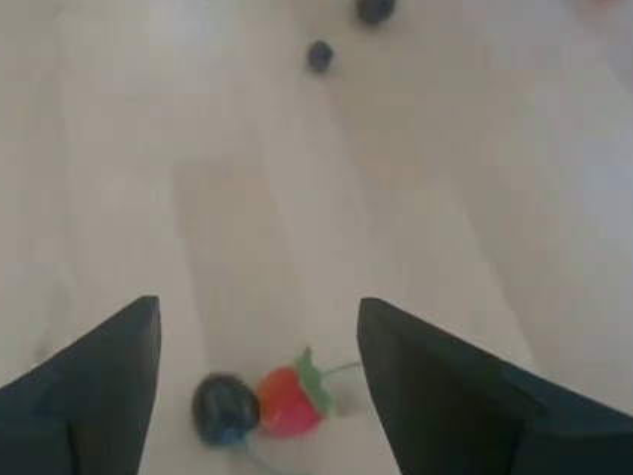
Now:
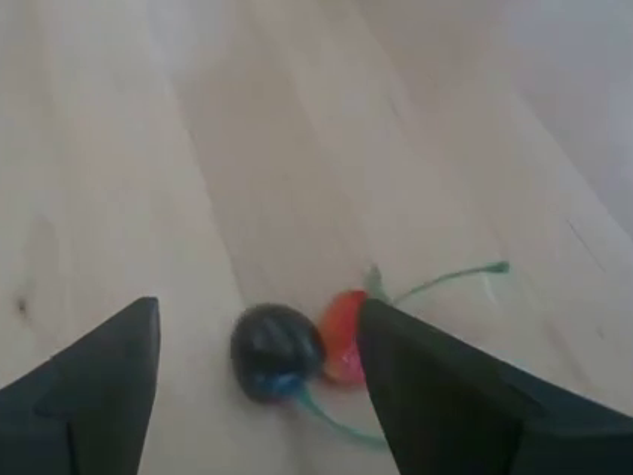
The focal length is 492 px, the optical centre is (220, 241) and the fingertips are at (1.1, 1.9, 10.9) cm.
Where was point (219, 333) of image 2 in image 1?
[186, 391]
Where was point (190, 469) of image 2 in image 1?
out of view
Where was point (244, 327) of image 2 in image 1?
[203, 389]
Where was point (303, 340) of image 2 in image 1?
[244, 402]
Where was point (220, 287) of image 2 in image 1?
[192, 352]
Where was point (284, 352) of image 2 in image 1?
[230, 410]
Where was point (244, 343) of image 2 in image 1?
[202, 400]
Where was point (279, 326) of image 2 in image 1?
[228, 390]
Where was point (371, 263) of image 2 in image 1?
[306, 344]
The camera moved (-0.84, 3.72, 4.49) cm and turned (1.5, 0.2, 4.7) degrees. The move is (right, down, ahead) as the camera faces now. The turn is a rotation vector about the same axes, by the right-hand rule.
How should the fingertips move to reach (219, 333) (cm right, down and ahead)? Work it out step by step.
In image 1: (186, 391)
Lens distortion: small
With the camera's turn undone = (186, 391) rotated by (-1.5, -0.2, -4.7) degrees = (197, 408)
Shift in y = 408 − 333 = 75 px
Pixels from centre = 408 − 241 = 167 px
Depth = (focal length × move down − pixels from centre × move ahead) ÷ shift = (492 × 3.72 − 167 × 4.49) ÷ 75 = (1830.24 − 749.83) ÷ 75 = 1080.41 ÷ 75 = 14.4 cm
Right of the camera = (x − centre x) × depth ÷ focal length = (219 − 220) × 14.4 ÷ 492 = 0.0 cm
Down from the camera = (y − centre y) × depth ÷ focal length = (333 − 241) × 14.4 ÷ 492 = 2.7 cm
Offset = (right, down, depth) − fingertips = (0.0, 2.7, 14.4) − (1.1, 1.9, 10.9) = (-1.1, 0.8, 3.5) cm
If I closed now, would that point be between the fingertips? no
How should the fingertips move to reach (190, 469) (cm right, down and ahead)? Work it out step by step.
In image 1: out of view, so can't triangulate
Depth by eye ≈ 12.9 cm
Right of the camera = (x − centre x) × depth ÷ focal length = (190 − 220) × 12.9 ÷ 492 = -0.8 cm
Down from the camera = (y − centre y) × depth ÷ focal length = (469 − 241) × 12.9 ÷ 492 = 6.0 cm
Offset = (right, down, depth) − fingertips = (-0.8, 6.0, 12.9) − (1.1, 1.9, 10.9) = (-1.9, 4.1, 2.0) cm
If I closed now, would that point be between the fingertips? no
